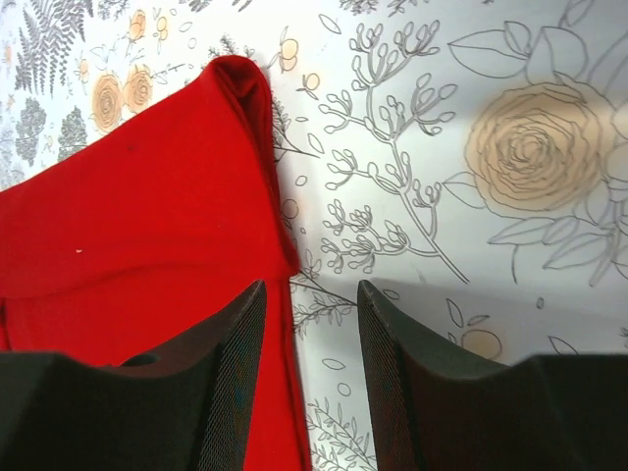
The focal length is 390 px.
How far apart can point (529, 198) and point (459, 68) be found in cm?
4.9

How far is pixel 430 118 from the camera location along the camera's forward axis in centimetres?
13.4

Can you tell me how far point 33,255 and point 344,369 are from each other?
0.300 m

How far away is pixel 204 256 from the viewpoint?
0.665ft

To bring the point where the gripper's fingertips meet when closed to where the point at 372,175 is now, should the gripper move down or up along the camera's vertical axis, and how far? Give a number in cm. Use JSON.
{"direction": "up", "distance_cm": 4.4}

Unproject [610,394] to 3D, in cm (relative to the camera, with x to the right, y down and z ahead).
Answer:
(2.5, 1.3, 3.2)

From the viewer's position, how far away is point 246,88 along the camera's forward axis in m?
0.174

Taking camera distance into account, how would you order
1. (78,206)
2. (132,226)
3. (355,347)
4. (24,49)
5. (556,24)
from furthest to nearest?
(24,49) → (78,206) → (132,226) → (355,347) → (556,24)

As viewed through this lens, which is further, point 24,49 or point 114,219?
point 24,49

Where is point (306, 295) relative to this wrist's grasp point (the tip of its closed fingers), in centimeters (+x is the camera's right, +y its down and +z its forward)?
(-0.2, 0.6, 2.2)

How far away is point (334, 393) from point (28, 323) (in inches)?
13.04

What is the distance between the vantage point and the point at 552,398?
0.032 meters

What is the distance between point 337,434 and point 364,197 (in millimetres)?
103

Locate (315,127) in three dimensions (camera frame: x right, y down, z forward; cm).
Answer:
(0.1, -4.7, 16.2)

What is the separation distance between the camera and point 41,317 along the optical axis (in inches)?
13.24

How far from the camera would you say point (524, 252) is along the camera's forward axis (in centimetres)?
12.0

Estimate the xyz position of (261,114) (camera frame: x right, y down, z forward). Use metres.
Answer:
(-0.024, -0.057, 0.174)

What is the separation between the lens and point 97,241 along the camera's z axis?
0.859 ft

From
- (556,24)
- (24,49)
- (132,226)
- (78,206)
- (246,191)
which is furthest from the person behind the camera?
(24,49)

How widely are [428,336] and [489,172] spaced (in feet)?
0.205

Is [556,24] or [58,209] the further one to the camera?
[58,209]

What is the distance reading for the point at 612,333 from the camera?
0.354 ft

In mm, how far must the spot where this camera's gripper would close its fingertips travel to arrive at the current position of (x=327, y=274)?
17

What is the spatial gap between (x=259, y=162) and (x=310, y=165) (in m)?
0.025

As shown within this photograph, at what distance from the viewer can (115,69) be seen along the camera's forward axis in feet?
0.827

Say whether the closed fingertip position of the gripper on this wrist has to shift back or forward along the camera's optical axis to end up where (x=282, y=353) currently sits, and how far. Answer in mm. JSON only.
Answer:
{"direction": "forward", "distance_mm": 27}

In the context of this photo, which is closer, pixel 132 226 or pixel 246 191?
pixel 246 191
